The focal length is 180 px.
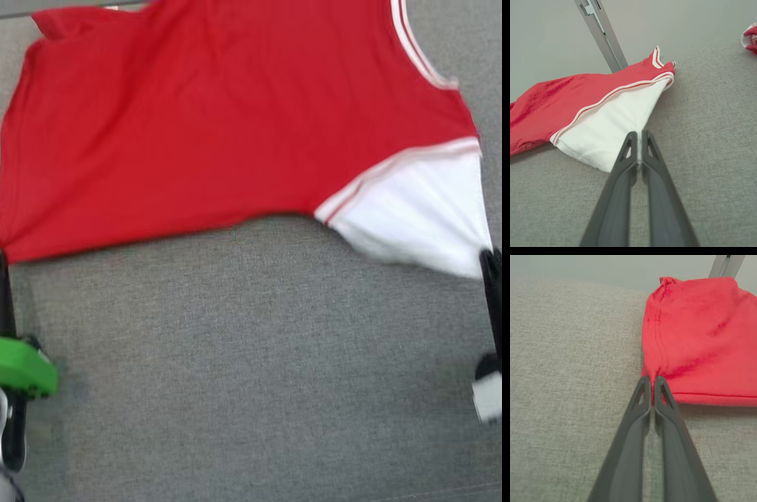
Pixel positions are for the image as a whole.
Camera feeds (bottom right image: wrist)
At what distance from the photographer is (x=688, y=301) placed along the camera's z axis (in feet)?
0.734

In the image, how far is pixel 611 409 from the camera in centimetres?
13.0

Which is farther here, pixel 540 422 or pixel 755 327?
pixel 755 327

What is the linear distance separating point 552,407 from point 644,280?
539mm

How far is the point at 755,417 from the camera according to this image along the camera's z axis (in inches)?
5.32

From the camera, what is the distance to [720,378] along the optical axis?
146 mm

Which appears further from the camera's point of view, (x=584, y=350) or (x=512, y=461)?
(x=584, y=350)

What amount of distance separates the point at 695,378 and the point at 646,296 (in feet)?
0.570

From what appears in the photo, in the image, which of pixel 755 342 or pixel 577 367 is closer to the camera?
pixel 577 367

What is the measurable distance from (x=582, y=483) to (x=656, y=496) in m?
0.041

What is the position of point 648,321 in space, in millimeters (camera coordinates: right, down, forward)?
(16, -60, 188)

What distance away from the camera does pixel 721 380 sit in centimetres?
14.4

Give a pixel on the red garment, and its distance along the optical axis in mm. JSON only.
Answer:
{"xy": [725, 355], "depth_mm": 168}

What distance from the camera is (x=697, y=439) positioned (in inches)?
4.74

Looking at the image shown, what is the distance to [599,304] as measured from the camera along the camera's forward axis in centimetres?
22.9

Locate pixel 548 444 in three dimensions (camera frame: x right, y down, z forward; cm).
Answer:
(-5.1, 4.0, 11.3)

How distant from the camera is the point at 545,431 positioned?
11.8 centimetres
